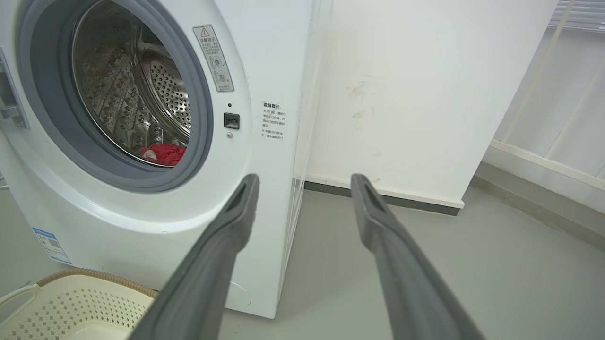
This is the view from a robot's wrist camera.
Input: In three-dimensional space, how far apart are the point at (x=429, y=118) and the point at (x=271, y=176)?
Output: around 74.5 cm
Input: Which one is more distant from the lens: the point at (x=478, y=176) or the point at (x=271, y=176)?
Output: the point at (x=478, y=176)
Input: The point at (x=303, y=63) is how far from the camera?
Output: around 27.2 cm
